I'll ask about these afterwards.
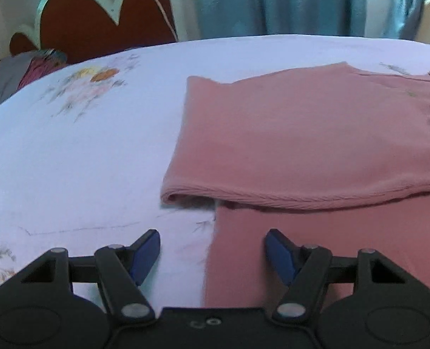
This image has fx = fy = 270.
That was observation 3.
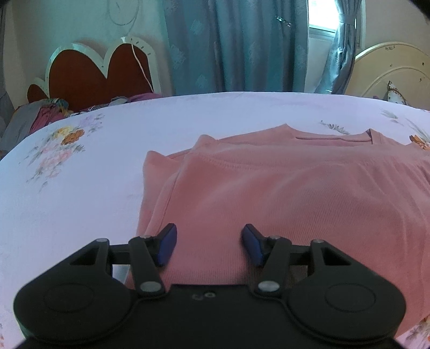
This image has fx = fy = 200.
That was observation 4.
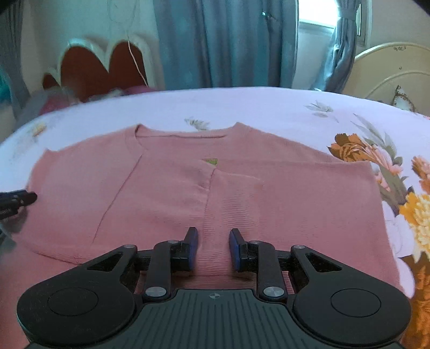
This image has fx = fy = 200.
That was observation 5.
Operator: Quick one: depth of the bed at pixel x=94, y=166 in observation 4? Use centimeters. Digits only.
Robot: 25.2
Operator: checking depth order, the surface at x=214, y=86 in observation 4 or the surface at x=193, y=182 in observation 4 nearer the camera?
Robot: surface at x=193, y=182 in observation 4
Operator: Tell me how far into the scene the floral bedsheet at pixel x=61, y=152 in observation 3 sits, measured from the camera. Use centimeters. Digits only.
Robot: 26.3
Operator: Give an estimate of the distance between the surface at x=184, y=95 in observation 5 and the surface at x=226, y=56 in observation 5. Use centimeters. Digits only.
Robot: 81.4
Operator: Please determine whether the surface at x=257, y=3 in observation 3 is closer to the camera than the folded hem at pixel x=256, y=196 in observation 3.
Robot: nope
